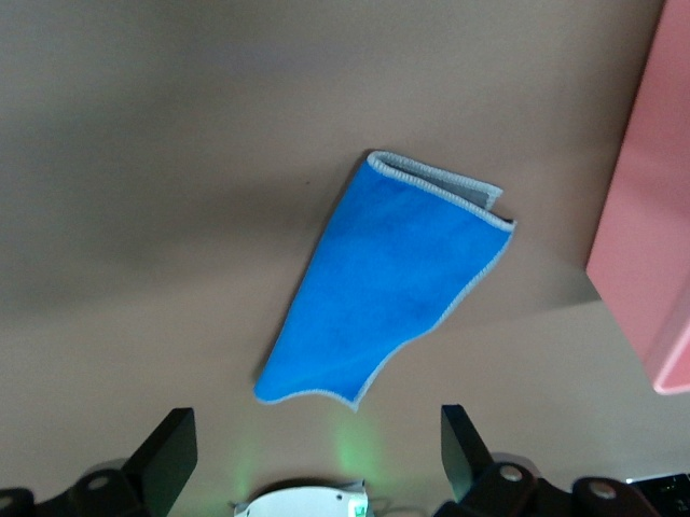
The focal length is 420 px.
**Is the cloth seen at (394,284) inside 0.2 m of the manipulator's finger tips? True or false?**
true

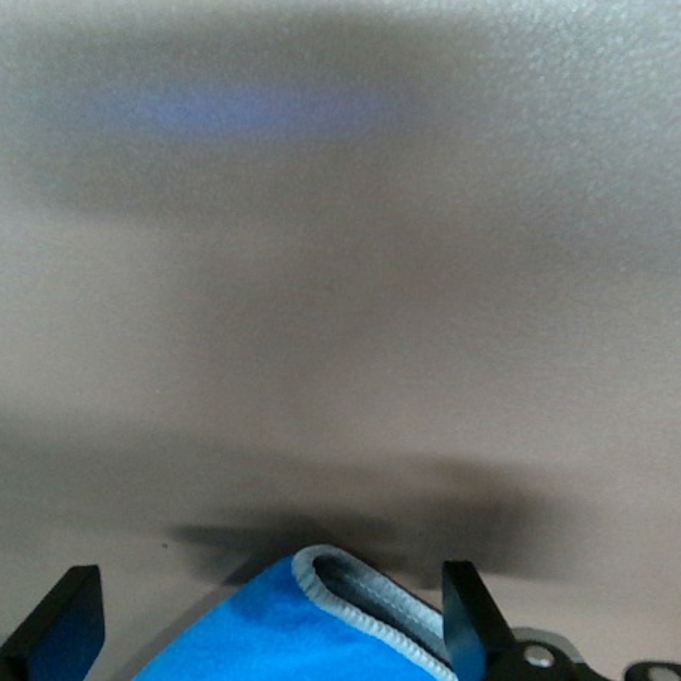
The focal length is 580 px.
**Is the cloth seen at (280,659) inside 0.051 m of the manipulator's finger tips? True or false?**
true

